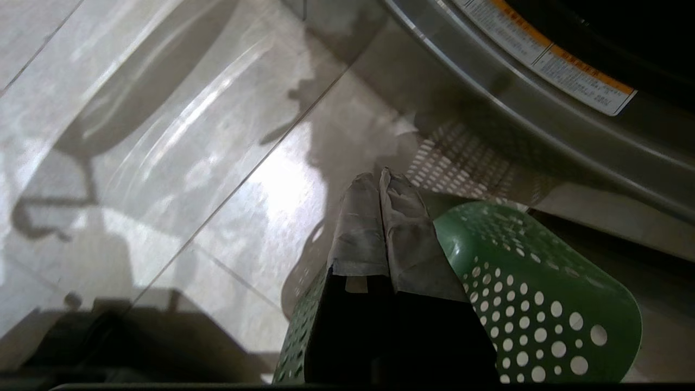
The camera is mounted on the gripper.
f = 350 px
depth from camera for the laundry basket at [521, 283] 0.494 meters.
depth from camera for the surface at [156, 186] 0.547 meters.
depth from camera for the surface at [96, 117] 0.519 meters.
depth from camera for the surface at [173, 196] 0.553 meters.
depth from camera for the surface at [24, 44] 0.492 meters.
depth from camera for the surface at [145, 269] 0.567 meters.
